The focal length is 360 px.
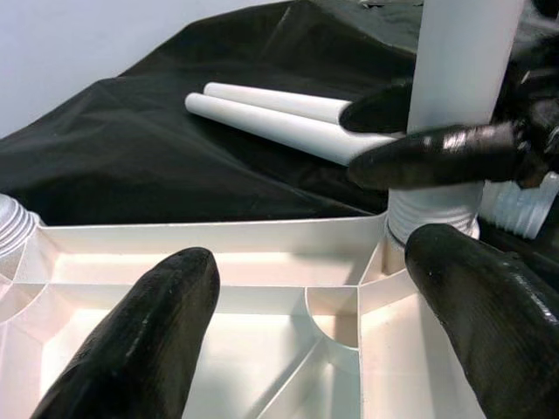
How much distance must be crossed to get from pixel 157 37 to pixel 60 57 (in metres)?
0.14

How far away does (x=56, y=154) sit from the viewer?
34.0cm

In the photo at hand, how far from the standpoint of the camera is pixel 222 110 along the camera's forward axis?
1.165 feet

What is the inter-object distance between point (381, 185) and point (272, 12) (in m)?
0.42

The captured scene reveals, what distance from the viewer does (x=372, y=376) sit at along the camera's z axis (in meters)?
0.17

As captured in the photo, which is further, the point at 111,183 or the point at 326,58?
the point at 326,58

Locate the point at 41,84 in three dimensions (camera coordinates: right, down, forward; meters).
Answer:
(-0.309, -0.163, 0.433)

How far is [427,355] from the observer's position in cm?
17.6

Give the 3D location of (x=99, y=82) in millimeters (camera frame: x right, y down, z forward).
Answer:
(-254, -177, 466)

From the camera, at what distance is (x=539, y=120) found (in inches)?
5.43

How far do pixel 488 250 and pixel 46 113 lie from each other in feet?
1.75

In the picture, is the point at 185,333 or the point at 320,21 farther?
the point at 320,21

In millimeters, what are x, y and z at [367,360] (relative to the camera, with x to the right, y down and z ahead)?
(42, 75, 179)

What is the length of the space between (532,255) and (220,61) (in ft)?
1.37

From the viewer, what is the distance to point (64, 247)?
0.25 metres

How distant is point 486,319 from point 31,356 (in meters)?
0.24

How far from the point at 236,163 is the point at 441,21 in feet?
0.67

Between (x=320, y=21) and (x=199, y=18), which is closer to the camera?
(x=320, y=21)

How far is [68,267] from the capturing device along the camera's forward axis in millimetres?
244

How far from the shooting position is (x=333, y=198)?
0.856 feet

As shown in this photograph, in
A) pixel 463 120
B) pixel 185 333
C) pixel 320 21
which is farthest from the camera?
pixel 320 21

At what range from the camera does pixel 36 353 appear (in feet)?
0.68

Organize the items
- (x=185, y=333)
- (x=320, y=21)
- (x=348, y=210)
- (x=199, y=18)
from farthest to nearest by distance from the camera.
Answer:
(x=199, y=18), (x=320, y=21), (x=348, y=210), (x=185, y=333)
